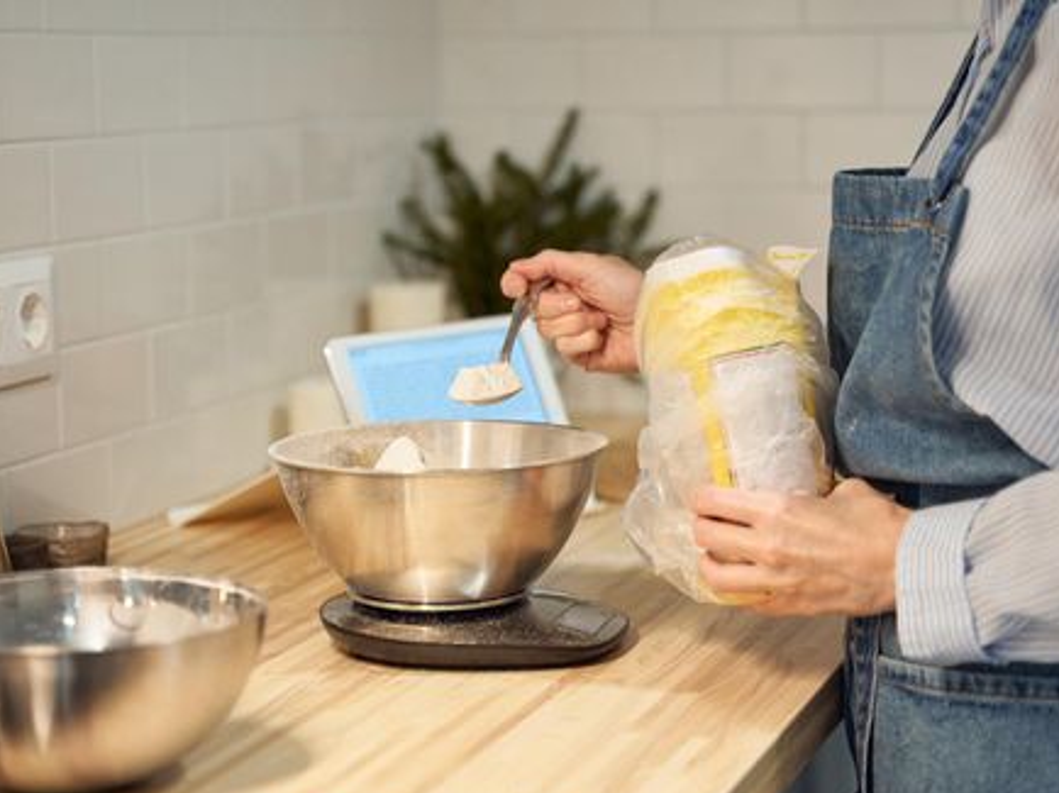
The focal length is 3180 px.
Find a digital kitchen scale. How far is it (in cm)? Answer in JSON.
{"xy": [479, 633], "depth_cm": 230.5}
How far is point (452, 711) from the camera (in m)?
2.196
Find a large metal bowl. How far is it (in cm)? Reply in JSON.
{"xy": [440, 508], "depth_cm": 227.9}
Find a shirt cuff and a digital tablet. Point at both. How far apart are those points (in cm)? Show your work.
Shirt cuff: pixel (935, 586), depth: about 210.3 cm
Digital tablet: pixel (433, 372), depth: about 273.9 cm
Gap in the image plane: about 38.8 cm
Depth gap = 273.9 - 210.3 = 63.6 cm
Distance = sqrt(gap in the image plane^2 + depth gap^2) = sqrt(38.8^2 + 63.6^2) = 74.5 cm
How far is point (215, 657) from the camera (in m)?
1.987
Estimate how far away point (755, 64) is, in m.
3.273
